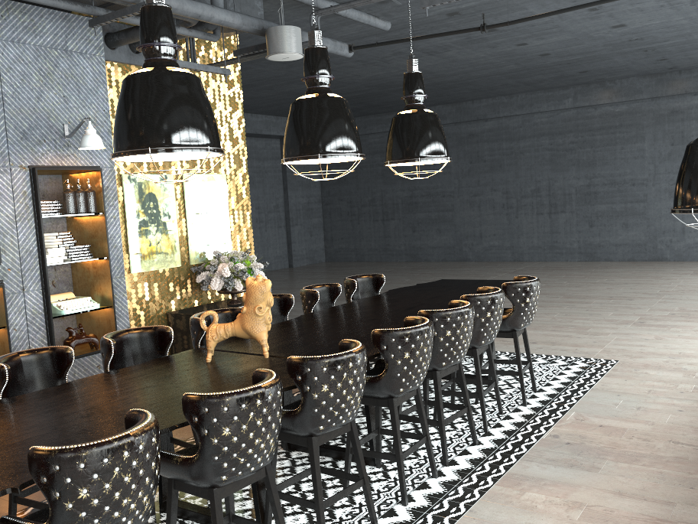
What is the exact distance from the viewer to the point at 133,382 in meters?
3.84

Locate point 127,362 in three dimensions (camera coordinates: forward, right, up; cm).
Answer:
(452, -148, -67)

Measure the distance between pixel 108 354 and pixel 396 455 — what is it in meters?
1.91

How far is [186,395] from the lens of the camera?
2893 mm

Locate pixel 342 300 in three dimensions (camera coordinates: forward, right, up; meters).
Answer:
(12.94, -0.12, -0.73)

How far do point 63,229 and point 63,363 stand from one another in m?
3.36

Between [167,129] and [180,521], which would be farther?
[180,521]

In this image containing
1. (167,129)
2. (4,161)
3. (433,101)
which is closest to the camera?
(167,129)

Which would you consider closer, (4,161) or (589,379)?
(4,161)

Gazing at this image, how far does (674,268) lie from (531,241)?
3.96m

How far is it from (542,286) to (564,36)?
4.63m

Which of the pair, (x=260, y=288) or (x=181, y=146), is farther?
(x=260, y=288)

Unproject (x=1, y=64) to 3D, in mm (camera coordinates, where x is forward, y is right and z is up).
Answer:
(5934, -3039, 1726)

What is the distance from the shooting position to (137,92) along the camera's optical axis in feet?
11.5

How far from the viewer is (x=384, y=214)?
20189 millimetres

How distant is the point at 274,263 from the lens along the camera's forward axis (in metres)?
19.8

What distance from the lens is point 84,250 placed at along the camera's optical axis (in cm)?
668

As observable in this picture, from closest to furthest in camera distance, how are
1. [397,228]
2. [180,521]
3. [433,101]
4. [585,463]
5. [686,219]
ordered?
[180,521] < [585,463] < [686,219] < [433,101] < [397,228]

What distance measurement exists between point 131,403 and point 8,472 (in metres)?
0.87

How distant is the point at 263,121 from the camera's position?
1836cm

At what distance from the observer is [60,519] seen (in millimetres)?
2305

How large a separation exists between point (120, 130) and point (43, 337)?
11.3 feet

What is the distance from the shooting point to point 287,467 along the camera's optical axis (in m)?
4.84
